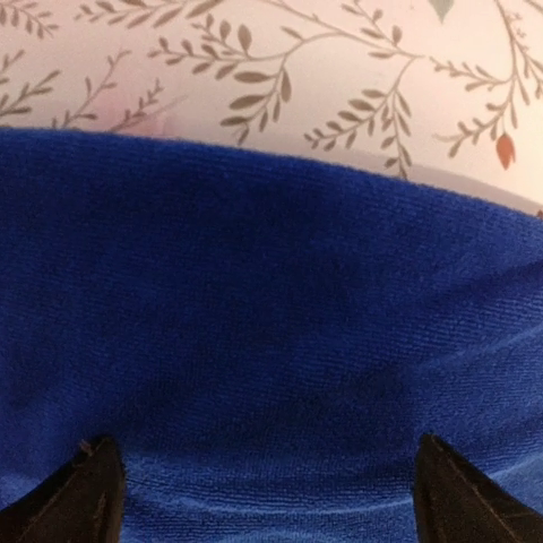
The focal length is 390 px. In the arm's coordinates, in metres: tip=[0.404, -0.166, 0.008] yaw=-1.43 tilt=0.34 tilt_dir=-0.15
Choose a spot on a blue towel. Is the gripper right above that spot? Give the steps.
Blue towel: pixel (269, 294)
Spot straight below the gripper: (266, 458)
Offset right in the picture ≈ 0.001 m
Offset up in the picture ≈ 0.045 m
Picture right, in the arm's axes = (cos(yaw), sin(yaw)) = (cos(-1.43), sin(-1.43)) = (0.140, -0.990)
Picture up, in the arm's axes = (-sin(yaw), cos(yaw)) = (0.990, 0.140)
Move = offset right * picture right + offset up * picture up = 0.001 * (0.140, -0.990) + 0.045 * (0.990, 0.140) = (0.045, 0.005) m
Target = tip + move = (0.404, -0.166) + (0.045, 0.005) = (0.449, -0.161) m
Length of the move = sqrt(0.045^2 + 0.005^2) = 0.045 m
Lined up (within 0.02 m)? 0.045 >= 0.02, so no
